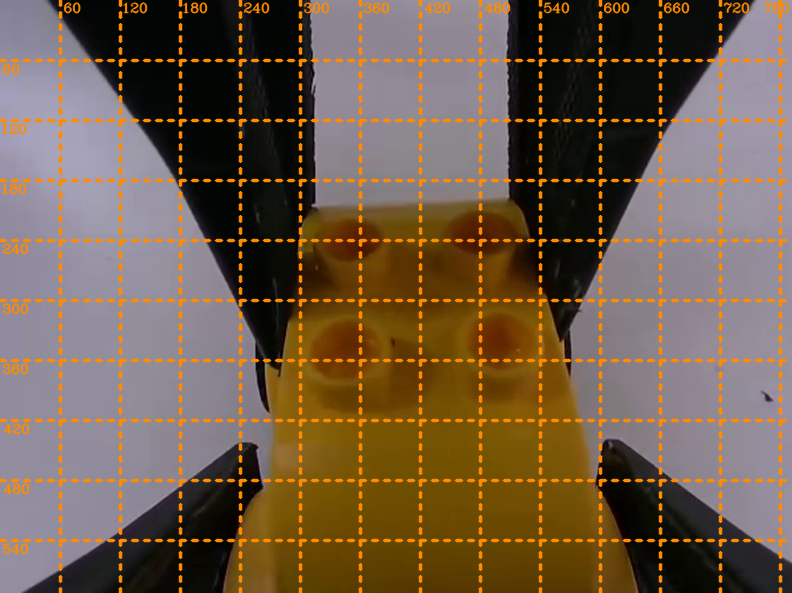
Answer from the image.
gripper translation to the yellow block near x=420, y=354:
Left: 1 mm; up: 38 mm; back: 19 mm
